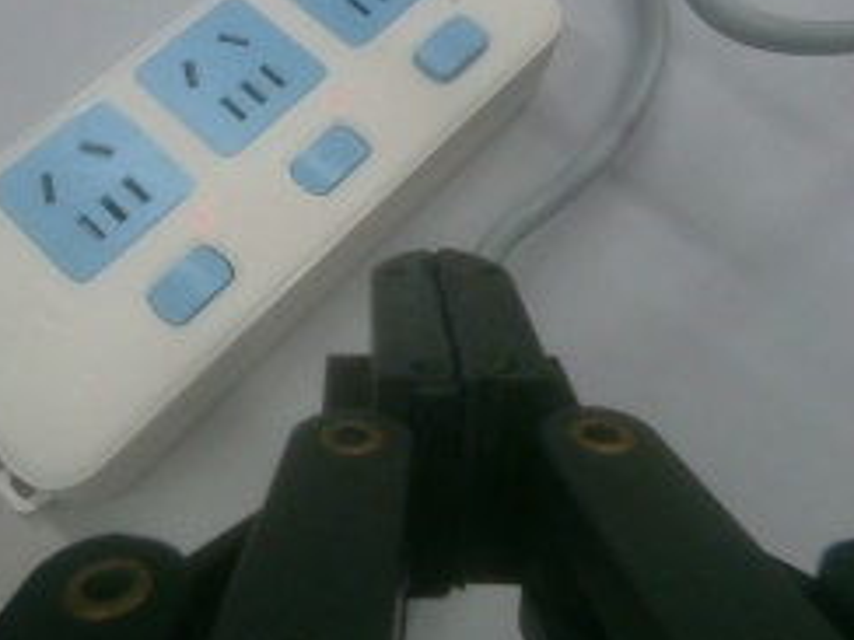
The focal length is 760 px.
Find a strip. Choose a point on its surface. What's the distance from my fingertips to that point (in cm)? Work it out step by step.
Where the fingertips would meet: at (425, 320), depth ≈ 11.2 cm
Strip: at (204, 173), depth ≈ 17.1 cm
Ahead = object depth - fingertip depth = 17.1 - 11.2 = 5.9 cm
Right of the fingertips ≈ -4.5 cm
Down from the fingertips ≈ -2.9 cm
Total distance = √(ahead² + right² + down²) = √(5.9² + (-4.5)² + (-2.9)²) = 8.0 cm
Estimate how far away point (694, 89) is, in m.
0.220
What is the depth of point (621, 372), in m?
0.189
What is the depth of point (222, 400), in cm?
18.1
